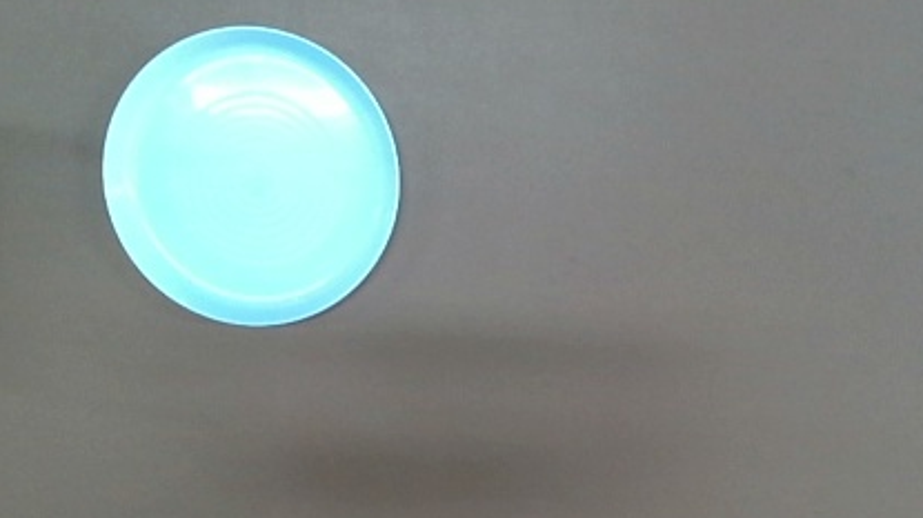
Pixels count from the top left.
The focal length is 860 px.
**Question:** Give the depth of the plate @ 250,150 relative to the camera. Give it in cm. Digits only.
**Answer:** 55.2

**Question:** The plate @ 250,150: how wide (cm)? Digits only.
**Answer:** 18.7

